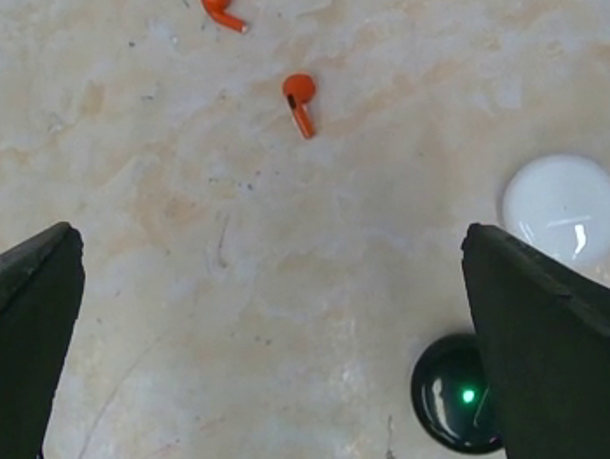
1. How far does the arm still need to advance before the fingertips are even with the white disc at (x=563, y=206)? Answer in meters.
0.083
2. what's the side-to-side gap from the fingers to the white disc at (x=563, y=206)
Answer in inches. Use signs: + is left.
-4.6
